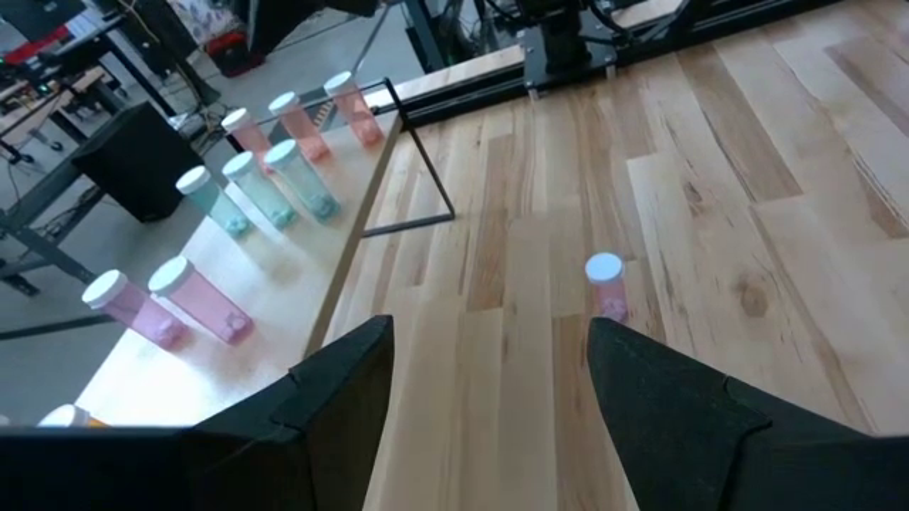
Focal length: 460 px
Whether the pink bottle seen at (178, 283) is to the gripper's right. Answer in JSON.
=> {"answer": false}
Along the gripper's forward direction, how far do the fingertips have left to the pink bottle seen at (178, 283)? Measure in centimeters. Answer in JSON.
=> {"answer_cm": 15.7}
